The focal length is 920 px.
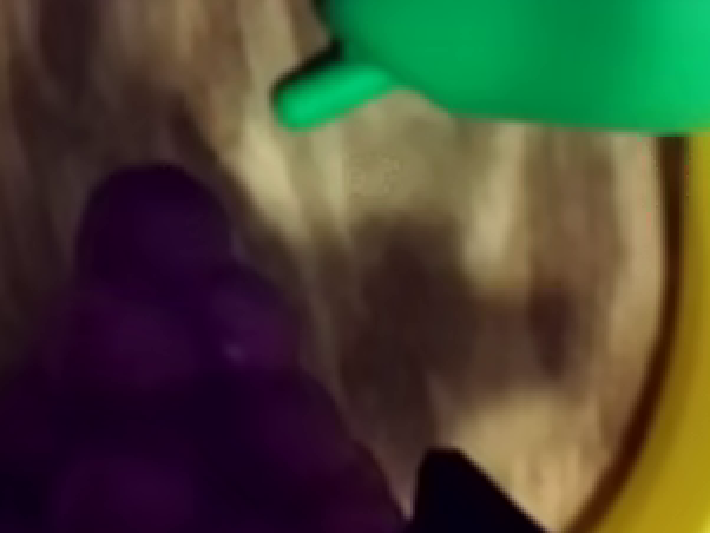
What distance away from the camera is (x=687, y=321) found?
165 mm

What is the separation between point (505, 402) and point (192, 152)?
0.073 metres

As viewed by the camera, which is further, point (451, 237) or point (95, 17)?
point (451, 237)

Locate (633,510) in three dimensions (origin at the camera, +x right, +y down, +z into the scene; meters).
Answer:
(0.054, 0.046, 0.167)

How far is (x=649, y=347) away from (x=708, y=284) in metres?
0.021

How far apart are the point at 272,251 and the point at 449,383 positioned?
0.041m

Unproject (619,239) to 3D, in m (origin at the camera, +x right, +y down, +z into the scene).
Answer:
(0.049, -0.005, 0.166)

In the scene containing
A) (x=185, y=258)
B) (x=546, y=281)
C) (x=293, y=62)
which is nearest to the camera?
(x=185, y=258)

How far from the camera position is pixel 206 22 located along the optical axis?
0.436ft

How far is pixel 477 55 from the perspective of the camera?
0.107 meters

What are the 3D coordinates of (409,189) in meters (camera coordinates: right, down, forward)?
(0.009, -0.013, 0.150)

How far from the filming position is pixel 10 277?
13.1 centimetres

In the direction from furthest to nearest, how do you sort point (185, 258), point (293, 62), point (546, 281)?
point (546, 281) → point (293, 62) → point (185, 258)

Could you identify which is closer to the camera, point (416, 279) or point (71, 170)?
point (71, 170)

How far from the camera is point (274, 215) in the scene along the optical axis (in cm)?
14.3

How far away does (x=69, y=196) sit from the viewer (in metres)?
0.132

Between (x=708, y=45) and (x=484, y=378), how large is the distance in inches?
3.19

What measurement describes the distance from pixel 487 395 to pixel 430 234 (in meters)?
0.032

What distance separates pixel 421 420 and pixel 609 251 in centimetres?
4.7

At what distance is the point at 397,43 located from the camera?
4.37 inches

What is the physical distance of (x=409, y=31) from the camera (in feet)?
0.356

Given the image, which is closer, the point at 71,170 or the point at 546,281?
the point at 71,170

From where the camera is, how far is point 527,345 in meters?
0.164
